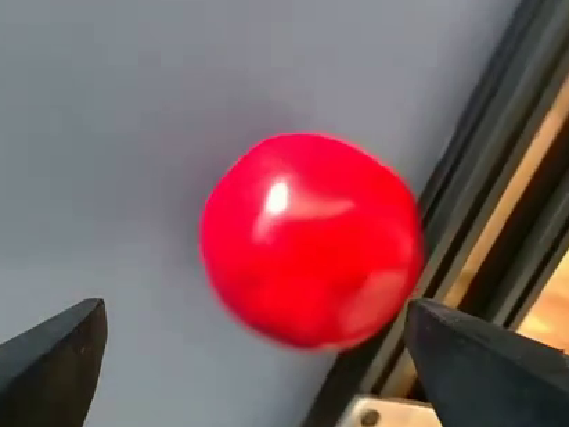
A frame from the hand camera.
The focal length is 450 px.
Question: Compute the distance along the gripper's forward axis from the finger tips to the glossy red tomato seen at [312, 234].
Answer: 2.7cm

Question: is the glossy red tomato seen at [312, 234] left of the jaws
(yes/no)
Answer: No

